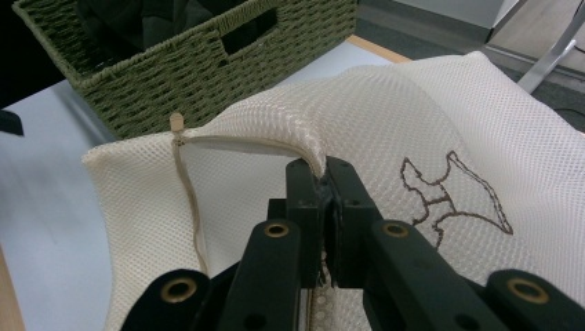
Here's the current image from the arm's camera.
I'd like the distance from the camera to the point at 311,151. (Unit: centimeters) 10.2 cm.
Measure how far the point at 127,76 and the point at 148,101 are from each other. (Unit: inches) 1.2 in.
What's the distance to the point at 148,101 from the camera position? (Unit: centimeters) 30.1 cm.
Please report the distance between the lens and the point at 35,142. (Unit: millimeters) 394 mm.
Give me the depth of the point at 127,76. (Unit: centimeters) 27.6 cm.
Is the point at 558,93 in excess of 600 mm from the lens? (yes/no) Yes.
